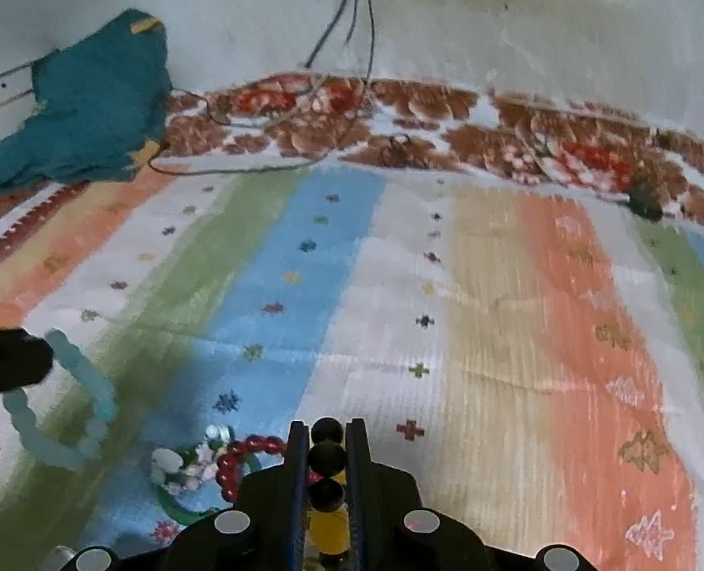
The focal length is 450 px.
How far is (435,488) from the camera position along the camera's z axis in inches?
10.64

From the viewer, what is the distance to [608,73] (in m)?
0.773

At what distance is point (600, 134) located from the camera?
0.763 m

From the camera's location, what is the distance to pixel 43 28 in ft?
3.004

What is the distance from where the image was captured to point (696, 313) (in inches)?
16.72

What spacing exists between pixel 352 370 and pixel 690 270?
19.83 inches

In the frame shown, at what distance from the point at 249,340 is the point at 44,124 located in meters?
0.767

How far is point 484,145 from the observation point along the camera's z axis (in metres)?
0.758

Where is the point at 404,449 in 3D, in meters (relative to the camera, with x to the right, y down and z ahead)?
(0.037, 0.113, 0.295)

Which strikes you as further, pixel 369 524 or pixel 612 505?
pixel 612 505

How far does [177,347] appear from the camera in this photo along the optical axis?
38.3 cm

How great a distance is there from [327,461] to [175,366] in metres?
0.296

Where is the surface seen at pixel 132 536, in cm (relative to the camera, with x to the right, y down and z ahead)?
(-14.4, 16.2, 23.4)

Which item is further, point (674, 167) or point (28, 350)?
point (674, 167)

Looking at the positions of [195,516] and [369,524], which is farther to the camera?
[195,516]

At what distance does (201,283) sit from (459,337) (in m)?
0.269

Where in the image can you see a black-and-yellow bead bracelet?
(328, 503)

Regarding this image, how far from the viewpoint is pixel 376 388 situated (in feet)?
1.114
